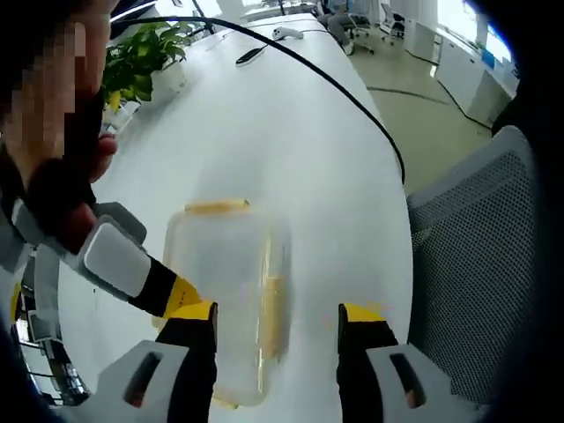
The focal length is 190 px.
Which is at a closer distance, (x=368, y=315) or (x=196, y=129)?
(x=368, y=315)

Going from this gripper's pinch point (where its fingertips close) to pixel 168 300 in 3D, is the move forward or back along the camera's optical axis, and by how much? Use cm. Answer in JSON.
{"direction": "back", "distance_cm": 4.7}

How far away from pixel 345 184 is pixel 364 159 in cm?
5.0

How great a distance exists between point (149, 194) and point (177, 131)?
6.16 inches

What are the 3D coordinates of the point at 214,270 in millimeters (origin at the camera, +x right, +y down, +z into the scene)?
(-79, 65, 212)

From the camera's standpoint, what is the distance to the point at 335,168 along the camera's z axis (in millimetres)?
225

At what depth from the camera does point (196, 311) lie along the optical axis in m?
0.084

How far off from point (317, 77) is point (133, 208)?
468mm

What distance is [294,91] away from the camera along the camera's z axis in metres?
0.300

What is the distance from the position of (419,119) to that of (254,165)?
71.31 inches

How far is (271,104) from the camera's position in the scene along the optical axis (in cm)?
29.7

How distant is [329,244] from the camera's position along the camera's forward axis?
0.644 feet

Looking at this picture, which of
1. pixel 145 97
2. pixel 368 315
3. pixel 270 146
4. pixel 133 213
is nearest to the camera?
pixel 368 315

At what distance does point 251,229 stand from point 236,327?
0.388 ft

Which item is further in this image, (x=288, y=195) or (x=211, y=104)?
(x=211, y=104)

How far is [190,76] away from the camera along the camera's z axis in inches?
19.01

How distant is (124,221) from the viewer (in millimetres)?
69

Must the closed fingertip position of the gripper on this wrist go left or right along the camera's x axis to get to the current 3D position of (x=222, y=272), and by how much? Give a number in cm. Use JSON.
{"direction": "left", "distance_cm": 6.6}

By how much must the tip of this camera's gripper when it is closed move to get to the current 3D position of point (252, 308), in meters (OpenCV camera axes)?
(-0.028, 0.050, 0.064)

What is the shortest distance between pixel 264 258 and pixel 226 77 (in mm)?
489

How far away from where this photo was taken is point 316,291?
0.182 meters

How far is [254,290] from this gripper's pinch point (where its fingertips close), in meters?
0.081

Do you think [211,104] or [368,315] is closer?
[368,315]

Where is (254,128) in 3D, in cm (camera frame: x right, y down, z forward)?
(-4.2, -14.8, 28.1)

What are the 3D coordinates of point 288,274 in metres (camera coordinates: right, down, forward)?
(0.009, 0.060, 0.194)

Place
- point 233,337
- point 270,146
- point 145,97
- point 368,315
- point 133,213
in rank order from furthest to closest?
point 145,97, point 133,213, point 270,146, point 233,337, point 368,315

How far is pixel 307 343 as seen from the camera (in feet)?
0.539
